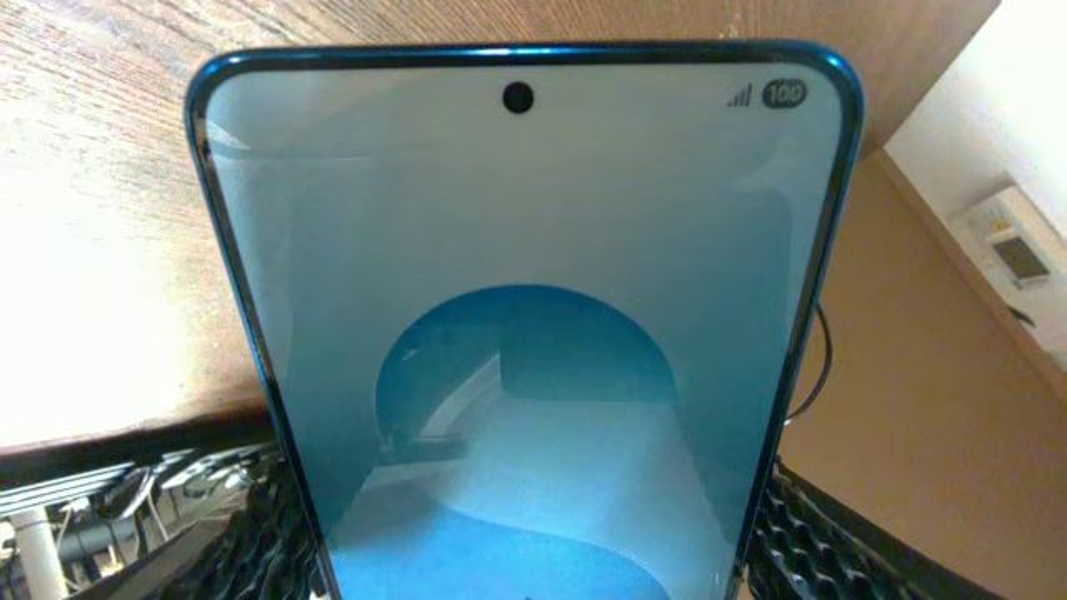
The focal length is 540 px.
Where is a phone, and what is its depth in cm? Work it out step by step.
Position in the image: (527, 219)
Opposite edges: (245, 323), (811, 319)
Apparent size = √((811 - 245)² + (323 - 319)²) = 566 px
Physical size ≈ 7.7 cm
Depth = focal length × physical size / apparent size = 540 × 7.7 / 566 = 7.3 cm
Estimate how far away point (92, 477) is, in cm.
39.2
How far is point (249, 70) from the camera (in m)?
0.061
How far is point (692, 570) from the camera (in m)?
0.094
